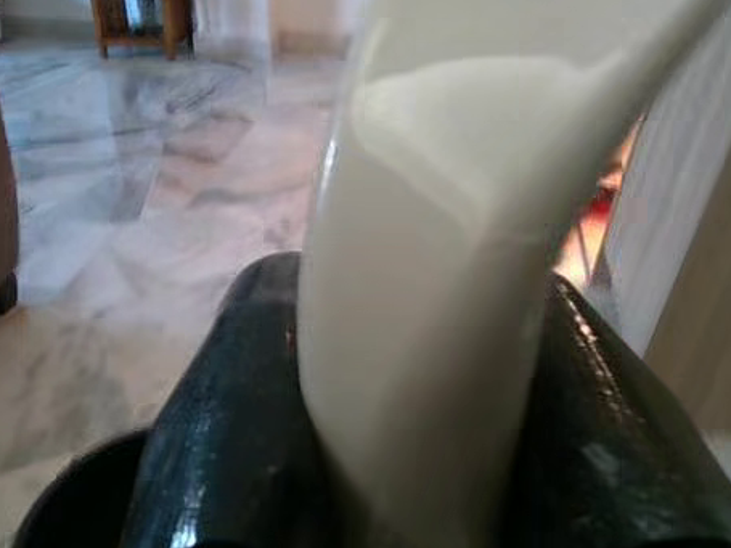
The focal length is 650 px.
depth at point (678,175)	1020 mm
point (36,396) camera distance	1066 mm
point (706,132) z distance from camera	944 mm
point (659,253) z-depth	1047 mm
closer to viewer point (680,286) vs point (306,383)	point (306,383)
